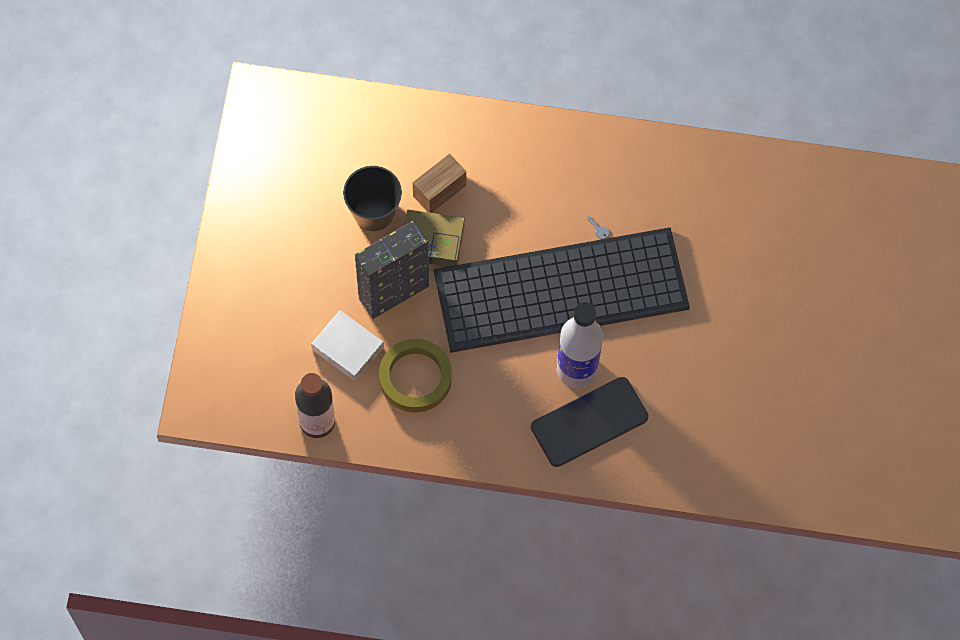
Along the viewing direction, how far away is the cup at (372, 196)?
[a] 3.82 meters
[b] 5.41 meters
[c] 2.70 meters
a
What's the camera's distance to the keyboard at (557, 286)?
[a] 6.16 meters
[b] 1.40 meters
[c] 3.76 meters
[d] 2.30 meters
c
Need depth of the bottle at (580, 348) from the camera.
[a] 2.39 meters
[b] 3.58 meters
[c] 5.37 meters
b
